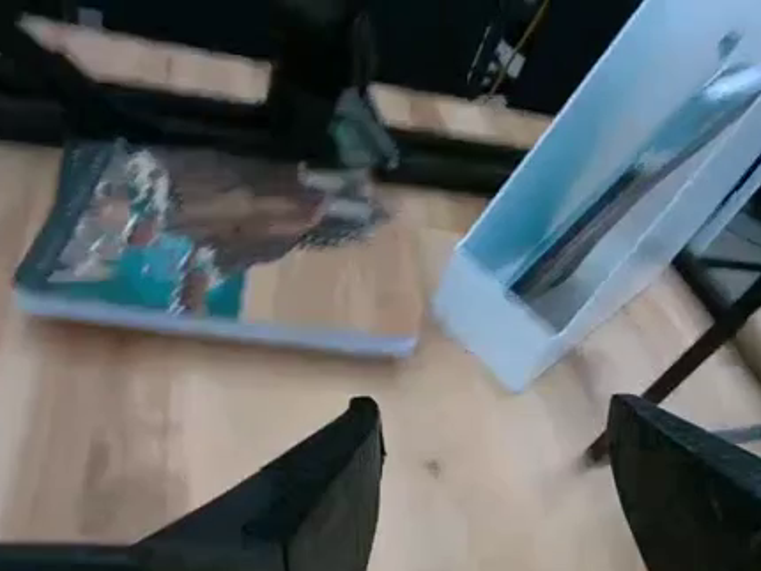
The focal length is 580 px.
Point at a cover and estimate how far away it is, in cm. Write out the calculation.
Location: (204, 243)
Edges: (47, 224), (415, 267)
Span in pixels = sqrt((415 - 47)^2 + (267 - 224)^2) = 371 px
Actual span: about 21.9 cm
Depth = focal length * actual span / span in pixels = 580 * 21.9 / 371 = 34.2 cm
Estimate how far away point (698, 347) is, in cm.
29.2
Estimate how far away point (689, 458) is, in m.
0.078
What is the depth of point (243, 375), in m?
0.329
